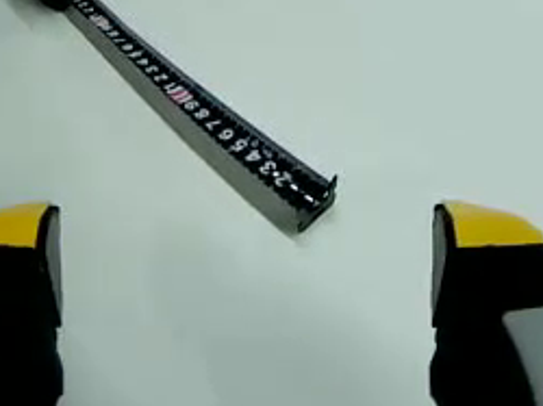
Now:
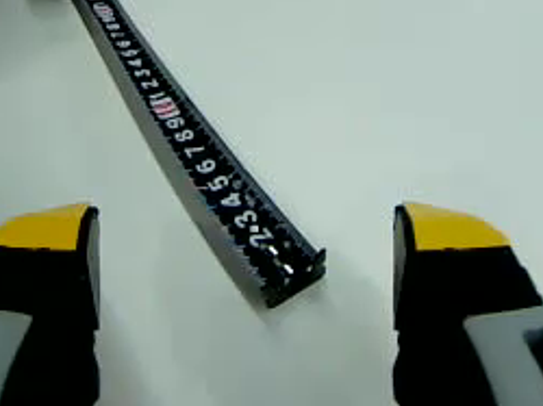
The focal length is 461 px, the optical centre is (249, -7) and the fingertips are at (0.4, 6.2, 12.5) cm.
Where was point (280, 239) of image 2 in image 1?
[298, 178]
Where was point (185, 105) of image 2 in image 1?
[196, 90]
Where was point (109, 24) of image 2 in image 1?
[109, 32]
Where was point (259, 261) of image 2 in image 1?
[287, 195]
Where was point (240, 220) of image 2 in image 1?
[263, 169]
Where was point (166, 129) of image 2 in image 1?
[186, 110]
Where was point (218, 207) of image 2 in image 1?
[244, 162]
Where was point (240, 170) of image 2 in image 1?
[255, 133]
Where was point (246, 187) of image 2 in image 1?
[263, 145]
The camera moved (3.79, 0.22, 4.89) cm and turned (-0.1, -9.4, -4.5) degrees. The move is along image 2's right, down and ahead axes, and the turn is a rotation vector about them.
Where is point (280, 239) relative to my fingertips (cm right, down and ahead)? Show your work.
Match in image 1: (298, 178)
Lens distortion: significant, but it mostly cancels in the depth
Corrected for the turn = (298, 178) rotated by (0.1, 9.4, 4.5) degrees = (361, 189)
Shift in x = 361 − 280 = 81 px
Pixels from centre = 361 − 249 = 112 px
Depth = (focal length × move right − pixels from centre × move ahead) ÷ shift = (461 × 3.79 − 112 × 4.89) ÷ 81 = (1747.19 − 547.68) ÷ 81 = 1199.51 ÷ 81 = 14.8 cm
Right of the camera ≈ 1.1 cm
Down from the camera ≈ 8.8 cm
From the fingertips = (right, down, depth) − fingertips = (1.1, 8.8, 14.8) − (0.4, 6.2, 12.5) = (0.7, 2.6, 2.3) cm
If I closed now, would that point be between the fingertips? no
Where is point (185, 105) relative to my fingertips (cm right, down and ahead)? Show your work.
Match in image 1: (196, 90)
Lens distortion: small
Corrected for the turn = (196, 90) rotated by (0.1, 9.4, 4.5) degrees = (264, 87)
Shift in x = 264 − 185 = 79 px
Pixels from centre = 264 − 249 = 15 px
Depth = (focal length × move right − pixels from centre × move ahead) ÷ shift = (461 × 3.79 − 15 × 4.89) ÷ 79 = (1747.19 − 73.35) ÷ 79 = 1673.84 ÷ 79 = 21.2 cm
Right of the camera = (x − centre x) × depth ÷ focal length = (185 − 249) × 21.2 ÷ 461 = -2.9 cm
Down from the camera = (y − centre y) × depth ÷ focal length = (105 − (-7)) × 21.2 ÷ 461 = 5.2 cm
From the fingertips = (right, down, depth) − fingertips = (-2.9, 5.2, 21.2) − (0.4, 6.2, 12.5) = (-3.3, -1.0, 8.7) cm
If I closed now, would that point be between the fingertips? no
